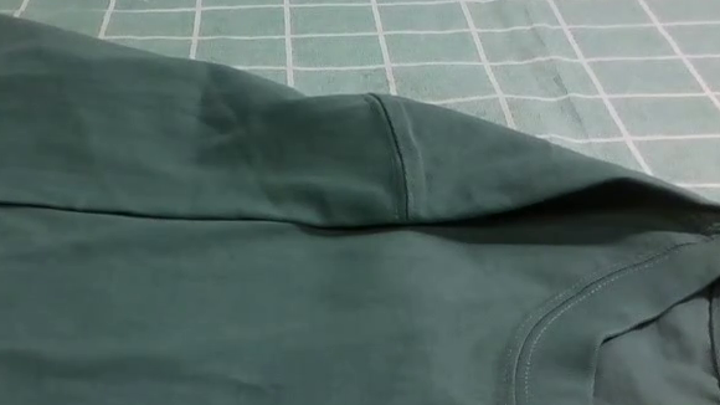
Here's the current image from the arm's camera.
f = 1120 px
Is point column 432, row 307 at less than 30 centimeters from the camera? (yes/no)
no
